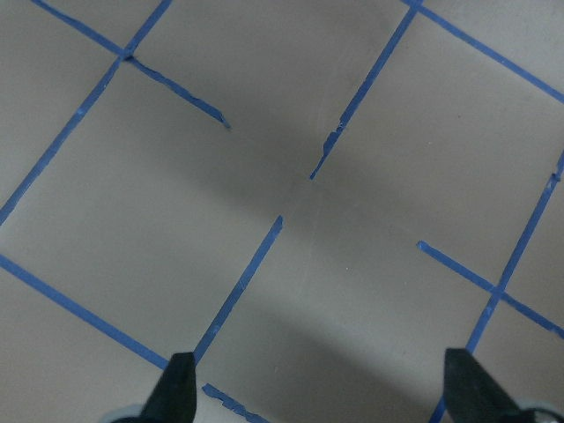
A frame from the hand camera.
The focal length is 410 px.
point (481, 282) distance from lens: 44 centimetres
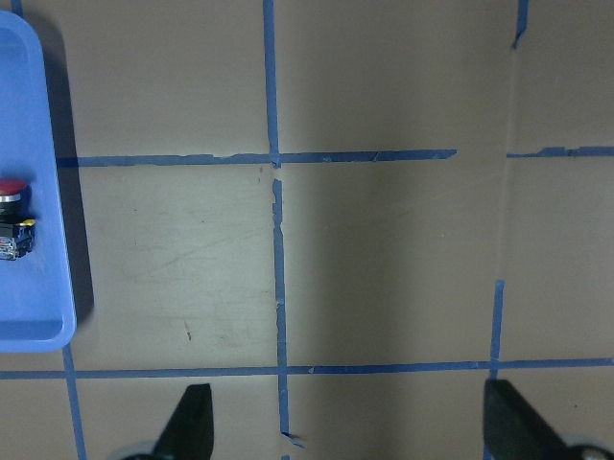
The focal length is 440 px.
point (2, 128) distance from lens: 44 centimetres
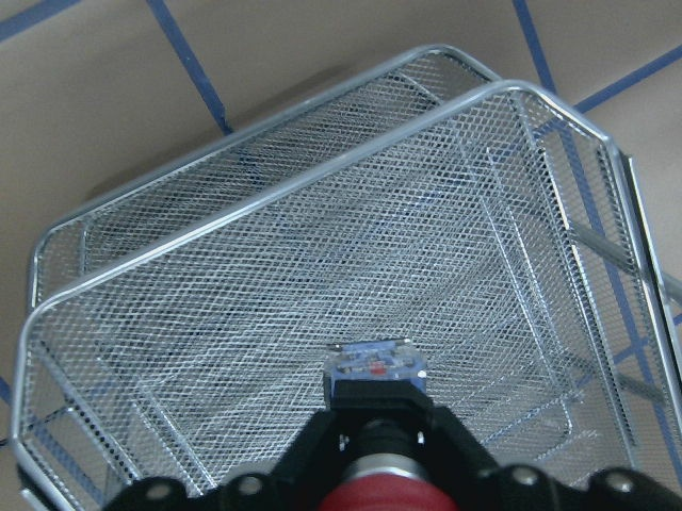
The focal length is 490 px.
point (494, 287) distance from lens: 36 centimetres
